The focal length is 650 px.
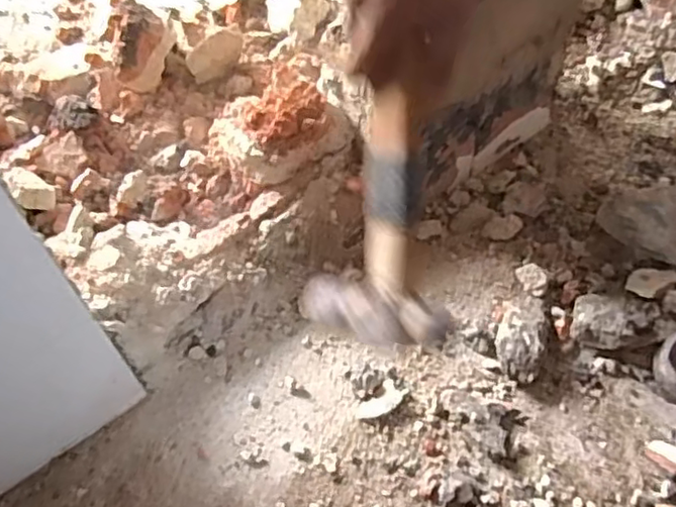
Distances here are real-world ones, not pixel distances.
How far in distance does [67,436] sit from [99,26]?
57.0cm

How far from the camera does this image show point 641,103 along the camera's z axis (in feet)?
2.513

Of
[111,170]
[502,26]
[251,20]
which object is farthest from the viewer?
[251,20]

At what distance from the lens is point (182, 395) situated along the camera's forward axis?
0.587 metres

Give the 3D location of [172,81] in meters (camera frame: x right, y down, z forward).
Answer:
(-0.194, -0.201, 0.755)

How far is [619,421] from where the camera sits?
1.819 feet

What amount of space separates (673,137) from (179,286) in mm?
559

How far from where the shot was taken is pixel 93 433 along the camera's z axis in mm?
569

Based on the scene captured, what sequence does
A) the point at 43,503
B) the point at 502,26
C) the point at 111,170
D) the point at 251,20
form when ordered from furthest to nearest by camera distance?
the point at 251,20, the point at 111,170, the point at 502,26, the point at 43,503

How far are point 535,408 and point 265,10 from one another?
1.994 ft

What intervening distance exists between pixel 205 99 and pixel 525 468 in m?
0.519

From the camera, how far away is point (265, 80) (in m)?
0.761

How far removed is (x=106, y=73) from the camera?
0.749 meters

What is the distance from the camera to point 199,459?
552mm

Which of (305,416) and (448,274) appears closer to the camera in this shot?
(305,416)

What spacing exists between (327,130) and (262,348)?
0.731 feet

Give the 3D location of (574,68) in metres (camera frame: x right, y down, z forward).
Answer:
(0.293, -0.230, 0.804)

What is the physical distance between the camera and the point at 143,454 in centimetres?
55.8

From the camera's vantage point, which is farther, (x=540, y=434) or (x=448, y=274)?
(x=448, y=274)

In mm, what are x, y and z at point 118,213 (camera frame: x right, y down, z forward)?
(-221, -40, 651)

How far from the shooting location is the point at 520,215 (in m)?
0.661

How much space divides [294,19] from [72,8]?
33.8 centimetres

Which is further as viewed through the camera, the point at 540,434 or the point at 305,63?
the point at 305,63
